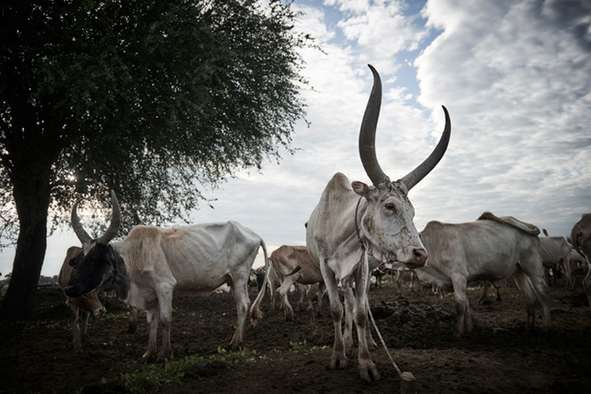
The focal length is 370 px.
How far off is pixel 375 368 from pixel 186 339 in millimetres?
4765

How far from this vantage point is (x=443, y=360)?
5152 millimetres

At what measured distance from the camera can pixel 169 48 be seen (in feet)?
35.6

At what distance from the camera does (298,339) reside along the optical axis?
701cm

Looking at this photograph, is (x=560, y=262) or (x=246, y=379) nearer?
(x=246, y=379)

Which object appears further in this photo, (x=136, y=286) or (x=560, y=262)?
(x=560, y=262)

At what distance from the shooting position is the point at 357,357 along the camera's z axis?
203 inches

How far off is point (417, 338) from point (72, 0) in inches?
485

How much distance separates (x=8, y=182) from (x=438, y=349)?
13005mm

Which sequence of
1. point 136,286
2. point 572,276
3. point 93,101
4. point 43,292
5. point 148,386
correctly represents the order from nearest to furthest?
point 148,386 < point 136,286 < point 93,101 < point 43,292 < point 572,276

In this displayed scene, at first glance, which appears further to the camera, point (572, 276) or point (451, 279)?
point (572, 276)

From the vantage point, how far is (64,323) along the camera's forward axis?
9.93m

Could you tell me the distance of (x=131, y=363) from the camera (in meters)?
5.91

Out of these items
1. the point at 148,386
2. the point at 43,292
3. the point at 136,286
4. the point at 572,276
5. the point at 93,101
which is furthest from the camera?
the point at 572,276

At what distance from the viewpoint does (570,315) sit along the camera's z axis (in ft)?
29.6

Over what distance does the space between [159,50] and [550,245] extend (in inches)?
633

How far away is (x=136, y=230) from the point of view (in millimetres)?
7035

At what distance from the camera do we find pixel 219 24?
13.5 metres

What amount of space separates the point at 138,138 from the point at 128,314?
5282 millimetres

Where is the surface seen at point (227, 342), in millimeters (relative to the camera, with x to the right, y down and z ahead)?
(-1335, 2861, 7215)

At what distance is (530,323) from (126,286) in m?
7.91

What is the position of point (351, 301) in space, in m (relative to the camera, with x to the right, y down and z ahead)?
(0.74, 1.40, 4.93)

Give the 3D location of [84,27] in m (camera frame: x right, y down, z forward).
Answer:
(-5.53, -4.43, 9.62)
